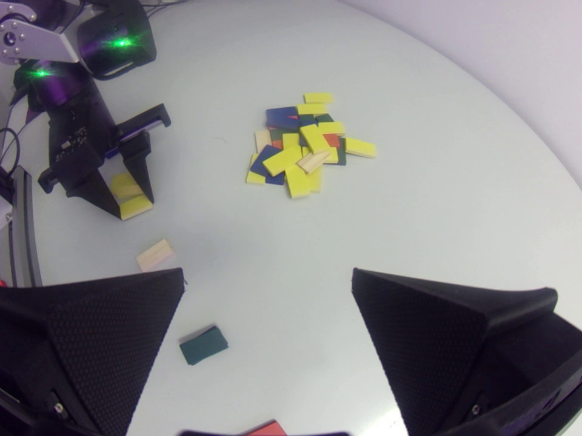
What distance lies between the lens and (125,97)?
0.402 metres

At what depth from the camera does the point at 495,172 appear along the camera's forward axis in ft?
1.120

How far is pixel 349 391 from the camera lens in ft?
0.716

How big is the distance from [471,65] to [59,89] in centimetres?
74.4

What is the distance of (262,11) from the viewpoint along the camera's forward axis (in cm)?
57.5

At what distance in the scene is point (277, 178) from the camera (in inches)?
12.44

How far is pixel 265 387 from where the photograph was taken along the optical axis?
220mm

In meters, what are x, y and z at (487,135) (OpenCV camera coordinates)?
(0.346, -0.137, 0.379)

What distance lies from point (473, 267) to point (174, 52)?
2.121ft

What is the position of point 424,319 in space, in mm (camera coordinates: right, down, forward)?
(37, 28, 66)

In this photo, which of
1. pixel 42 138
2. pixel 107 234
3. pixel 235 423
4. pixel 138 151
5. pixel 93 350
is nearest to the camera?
pixel 93 350

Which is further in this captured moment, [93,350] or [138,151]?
[138,151]

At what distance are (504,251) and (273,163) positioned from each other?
0.322 metres

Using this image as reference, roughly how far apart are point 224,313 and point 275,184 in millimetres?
153

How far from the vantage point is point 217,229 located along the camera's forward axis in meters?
0.291

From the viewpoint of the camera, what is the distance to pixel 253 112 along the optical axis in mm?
376

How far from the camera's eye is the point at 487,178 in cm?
33.5

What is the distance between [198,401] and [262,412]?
60 mm

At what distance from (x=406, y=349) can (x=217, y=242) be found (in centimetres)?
23.9

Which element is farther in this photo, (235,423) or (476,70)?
(476,70)

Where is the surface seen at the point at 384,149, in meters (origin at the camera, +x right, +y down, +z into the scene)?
(0.126, -0.090, 0.349)

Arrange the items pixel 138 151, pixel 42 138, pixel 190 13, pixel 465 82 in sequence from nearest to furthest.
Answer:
pixel 138 151 → pixel 42 138 → pixel 465 82 → pixel 190 13
